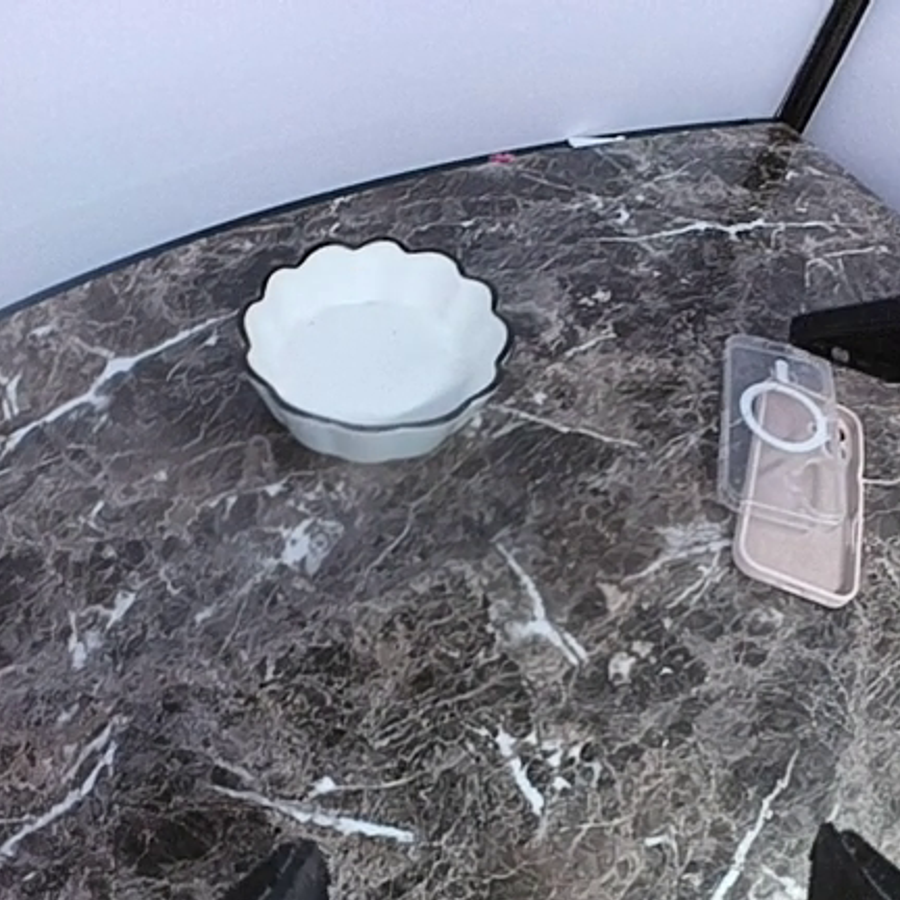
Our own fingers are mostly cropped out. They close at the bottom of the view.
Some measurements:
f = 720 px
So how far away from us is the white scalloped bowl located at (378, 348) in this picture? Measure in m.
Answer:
0.384 metres
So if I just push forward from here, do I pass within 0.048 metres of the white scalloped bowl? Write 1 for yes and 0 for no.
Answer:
0
